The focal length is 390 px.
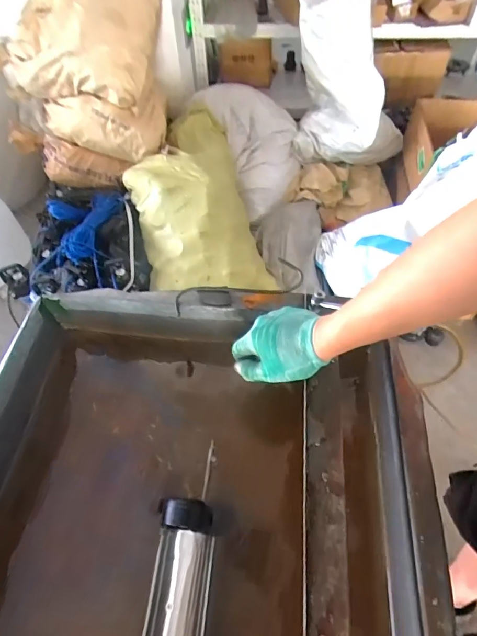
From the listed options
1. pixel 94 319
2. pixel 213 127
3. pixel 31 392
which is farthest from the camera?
pixel 213 127

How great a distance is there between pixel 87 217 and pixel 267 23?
1.109m

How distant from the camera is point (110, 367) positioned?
0.798m

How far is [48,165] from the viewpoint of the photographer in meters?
1.546

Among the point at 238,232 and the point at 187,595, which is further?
the point at 238,232

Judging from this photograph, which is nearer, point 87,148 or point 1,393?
point 1,393

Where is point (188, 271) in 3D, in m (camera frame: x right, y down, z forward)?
(-0.170, -0.158, 1.338)

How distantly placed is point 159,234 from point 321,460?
3.430 feet

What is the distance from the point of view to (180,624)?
48.2 centimetres

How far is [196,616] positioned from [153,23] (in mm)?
1552

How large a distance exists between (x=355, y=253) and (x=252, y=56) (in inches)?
47.00

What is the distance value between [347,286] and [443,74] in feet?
4.331

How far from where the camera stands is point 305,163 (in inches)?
64.16

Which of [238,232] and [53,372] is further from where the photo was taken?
[238,232]

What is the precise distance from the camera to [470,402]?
50.35 inches

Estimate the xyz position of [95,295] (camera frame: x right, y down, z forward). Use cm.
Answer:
(-22.9, -3.6, 62.9)

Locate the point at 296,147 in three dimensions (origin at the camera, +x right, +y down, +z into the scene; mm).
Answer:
(239, -697, 1609)

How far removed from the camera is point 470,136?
1.121 m

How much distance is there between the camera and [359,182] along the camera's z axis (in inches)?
63.17

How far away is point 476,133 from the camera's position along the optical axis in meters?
1.109

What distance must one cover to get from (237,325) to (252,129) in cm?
124.9

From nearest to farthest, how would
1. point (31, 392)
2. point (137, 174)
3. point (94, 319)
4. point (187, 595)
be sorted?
point (187, 595) < point (31, 392) < point (94, 319) < point (137, 174)

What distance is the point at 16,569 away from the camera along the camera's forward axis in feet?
1.750
